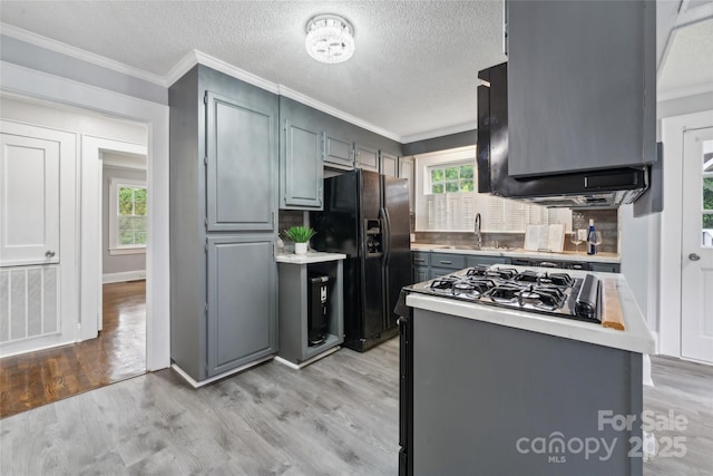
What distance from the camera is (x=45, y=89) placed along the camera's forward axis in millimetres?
2041

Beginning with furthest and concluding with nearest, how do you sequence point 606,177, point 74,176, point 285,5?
point 74,176 > point 285,5 > point 606,177

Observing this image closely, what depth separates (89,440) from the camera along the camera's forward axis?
172cm

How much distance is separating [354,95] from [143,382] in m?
3.06

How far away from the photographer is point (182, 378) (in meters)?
2.44

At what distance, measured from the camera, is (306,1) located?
172 cm

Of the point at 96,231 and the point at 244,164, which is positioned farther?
the point at 96,231

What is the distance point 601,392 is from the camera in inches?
34.8

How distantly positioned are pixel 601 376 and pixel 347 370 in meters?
2.01

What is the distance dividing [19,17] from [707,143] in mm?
5105

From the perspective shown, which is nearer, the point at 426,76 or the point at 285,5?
the point at 285,5

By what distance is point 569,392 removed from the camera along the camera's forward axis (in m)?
0.93

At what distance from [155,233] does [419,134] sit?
3384 mm

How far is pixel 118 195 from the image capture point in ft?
20.8

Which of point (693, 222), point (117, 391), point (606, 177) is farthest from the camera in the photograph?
point (693, 222)

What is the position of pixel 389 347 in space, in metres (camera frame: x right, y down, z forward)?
(0.33, 1.11, 3.11)

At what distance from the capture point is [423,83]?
2744 mm

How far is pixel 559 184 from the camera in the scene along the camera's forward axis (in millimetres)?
1045

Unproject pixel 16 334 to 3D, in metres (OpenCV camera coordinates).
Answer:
(-3.19, 0.91, 2.86)

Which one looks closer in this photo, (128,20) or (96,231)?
(128,20)

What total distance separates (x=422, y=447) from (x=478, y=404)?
13.8 inches

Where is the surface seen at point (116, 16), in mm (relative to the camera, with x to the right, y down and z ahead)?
(-1430, -1321, 1819)

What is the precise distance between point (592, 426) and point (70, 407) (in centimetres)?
289
